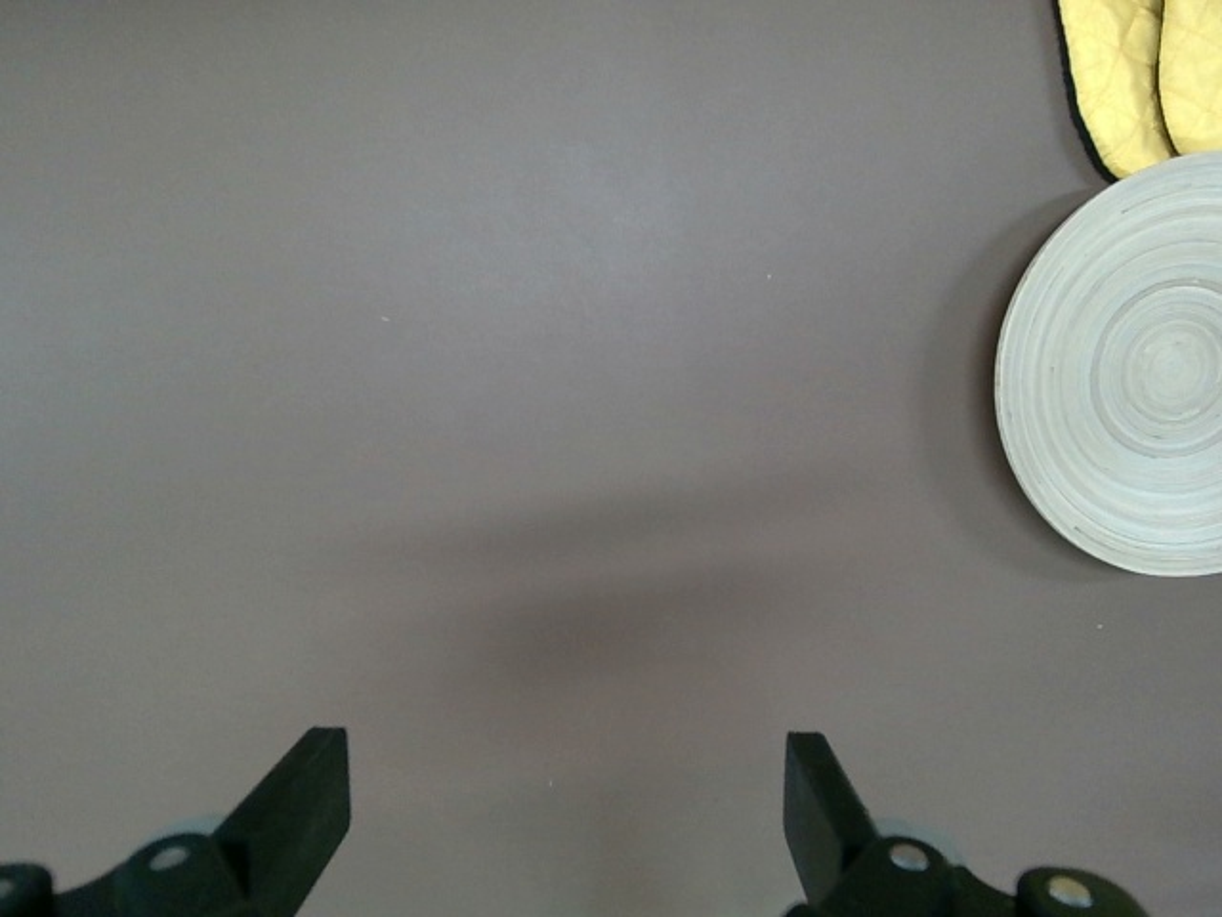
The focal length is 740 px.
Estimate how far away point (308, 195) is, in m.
0.521
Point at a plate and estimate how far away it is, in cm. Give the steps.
Pixel: (1110, 352)
Edges: (1108, 188), (1108, 562)
Size in the image = 562 - 188 = 374 px
True size: about 26.7 cm
Depth = focal length * true size / size in the image = 740 * 26.7 / 374 = 52.8 cm
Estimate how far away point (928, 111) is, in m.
0.521
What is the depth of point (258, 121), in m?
0.513
